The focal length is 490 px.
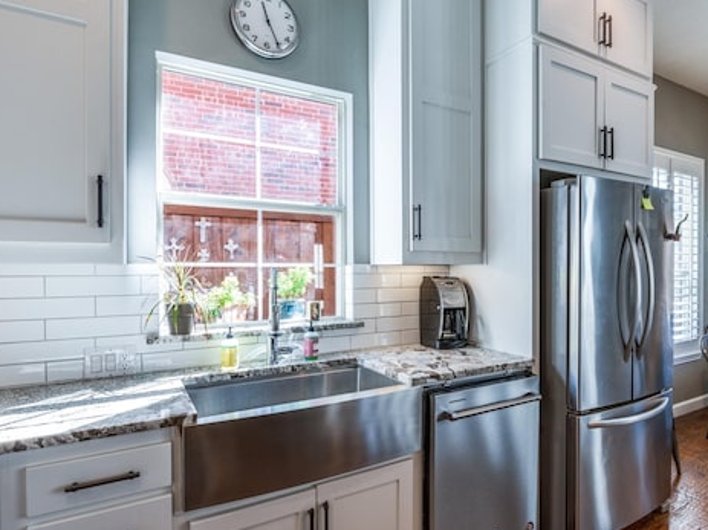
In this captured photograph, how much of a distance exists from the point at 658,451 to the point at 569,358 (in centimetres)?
85

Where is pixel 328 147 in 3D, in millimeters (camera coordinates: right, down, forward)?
(-125, -607, 2573)

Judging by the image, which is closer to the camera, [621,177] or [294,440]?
[294,440]

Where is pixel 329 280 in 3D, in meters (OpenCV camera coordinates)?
(-0.12, 0.08, 2.57)

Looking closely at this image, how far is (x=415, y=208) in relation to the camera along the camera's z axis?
2275mm

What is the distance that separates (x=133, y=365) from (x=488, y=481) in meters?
1.54

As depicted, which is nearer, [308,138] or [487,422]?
[487,422]

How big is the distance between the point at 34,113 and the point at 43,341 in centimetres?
82

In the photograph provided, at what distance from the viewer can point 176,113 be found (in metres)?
2.24

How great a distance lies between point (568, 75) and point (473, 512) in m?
2.06

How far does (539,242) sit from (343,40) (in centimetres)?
142

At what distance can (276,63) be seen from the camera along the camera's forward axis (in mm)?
2385

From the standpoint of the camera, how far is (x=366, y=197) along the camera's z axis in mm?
2574

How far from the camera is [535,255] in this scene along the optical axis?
2191mm

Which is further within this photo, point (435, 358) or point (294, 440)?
point (435, 358)

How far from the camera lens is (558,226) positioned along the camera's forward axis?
2.14 m

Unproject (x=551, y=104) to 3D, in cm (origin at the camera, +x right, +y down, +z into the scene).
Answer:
(93, -75, 222)

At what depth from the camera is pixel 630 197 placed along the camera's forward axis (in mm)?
2208

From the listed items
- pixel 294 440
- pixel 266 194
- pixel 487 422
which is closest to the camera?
pixel 294 440

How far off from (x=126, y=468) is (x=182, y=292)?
0.84 metres

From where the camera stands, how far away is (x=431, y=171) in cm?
231

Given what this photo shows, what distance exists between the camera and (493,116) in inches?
95.5

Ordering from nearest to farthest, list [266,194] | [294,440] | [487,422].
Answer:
[294,440] < [487,422] < [266,194]
